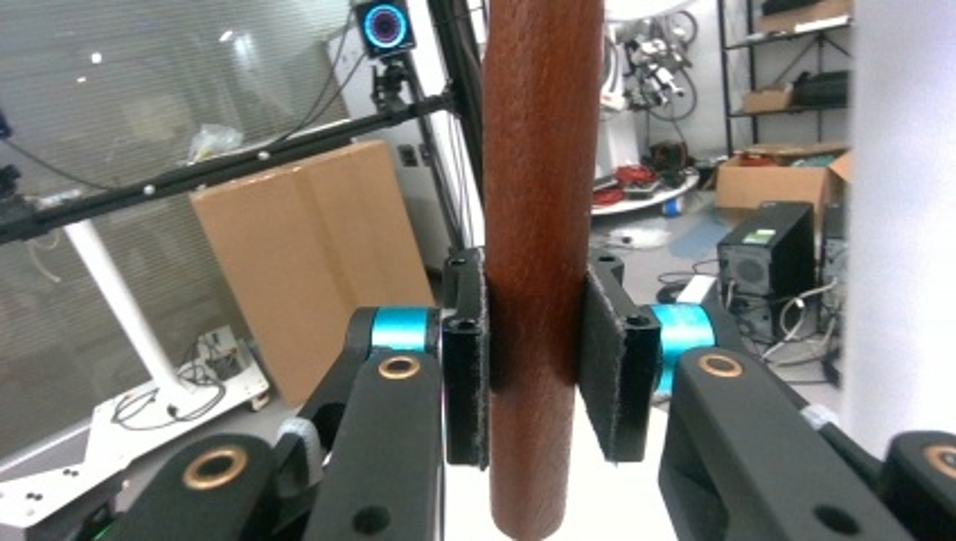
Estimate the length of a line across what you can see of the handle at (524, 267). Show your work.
True size ≈ 1.9 cm
Edge pixels: (486, 266), (586, 271)
Size in pixels = √((586 - 486)² + (271 - 266)²) = 100 px
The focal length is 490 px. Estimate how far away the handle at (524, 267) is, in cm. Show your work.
Distance = focal length · true size / size in pixels = 490 · 1.9 / 100 = 9.3 cm
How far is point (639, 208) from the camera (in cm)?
300.8
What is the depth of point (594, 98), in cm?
8.2
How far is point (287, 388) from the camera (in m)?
1.91
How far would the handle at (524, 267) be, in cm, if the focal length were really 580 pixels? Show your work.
Distance = focal length · true size / size in pixels = 580 · 1.9 / 100 = 11.0 cm
